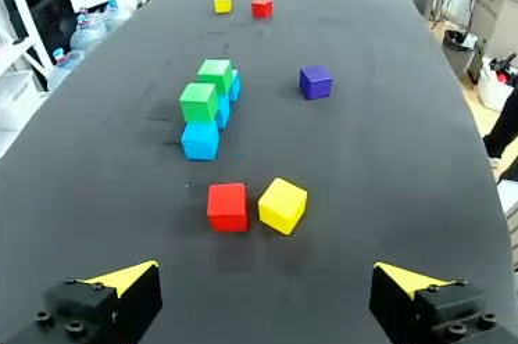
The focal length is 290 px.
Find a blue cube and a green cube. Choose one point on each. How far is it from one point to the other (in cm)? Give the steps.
Blue cube: at (200, 140), depth: about 28.1 cm
Green cube: at (200, 95), depth: about 27.7 cm
Difference across the image: about 4.5 cm
Depth difference = 28.1 - 27.7 = 0.4 cm
Distance = sqrt(difference across the image^2 + depth difference^2) = sqrt(4.5^2 + 0.4^2) = 4.5 cm
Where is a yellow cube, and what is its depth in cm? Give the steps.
Location: (281, 205)
Opposite edges: (270, 227), (292, 185)
Size in the image = sqrt((292 - 270)^2 + (227 - 185)^2) = 47 px
True size: about 4.0 cm
Depth = focal length * true size / size in the image = 290 * 4.0 / 47 = 24.7 cm
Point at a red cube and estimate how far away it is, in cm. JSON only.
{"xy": [228, 212], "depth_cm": 22.8}
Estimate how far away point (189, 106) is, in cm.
27.7
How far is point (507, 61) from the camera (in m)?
1.347
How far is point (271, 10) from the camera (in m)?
0.528
